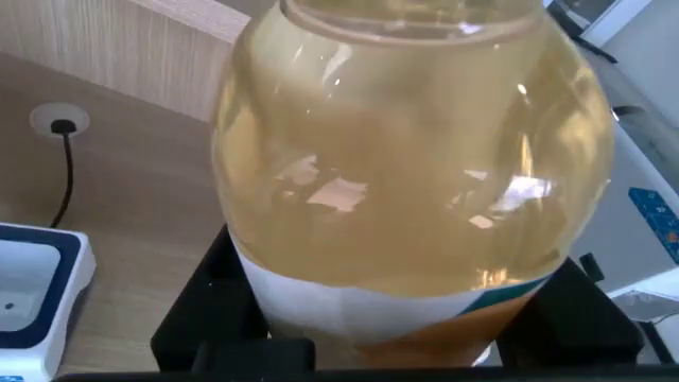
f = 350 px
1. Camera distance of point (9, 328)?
251 millimeters
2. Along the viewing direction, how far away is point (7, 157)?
370 millimeters
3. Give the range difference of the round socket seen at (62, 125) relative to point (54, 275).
146 millimeters
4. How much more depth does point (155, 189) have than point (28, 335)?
188 millimeters
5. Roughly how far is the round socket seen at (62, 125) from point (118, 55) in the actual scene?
113 millimeters
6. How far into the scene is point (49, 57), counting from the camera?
445 millimeters
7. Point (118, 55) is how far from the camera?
441 millimeters
